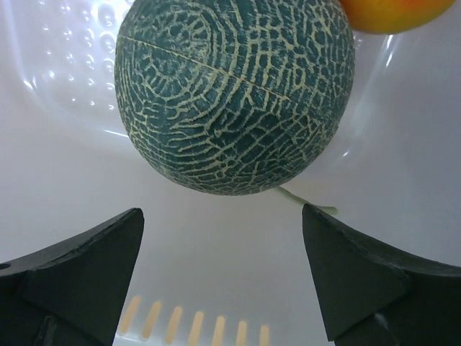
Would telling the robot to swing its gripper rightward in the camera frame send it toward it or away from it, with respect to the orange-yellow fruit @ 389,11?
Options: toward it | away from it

toward it

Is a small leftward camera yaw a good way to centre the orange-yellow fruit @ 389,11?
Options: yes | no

no

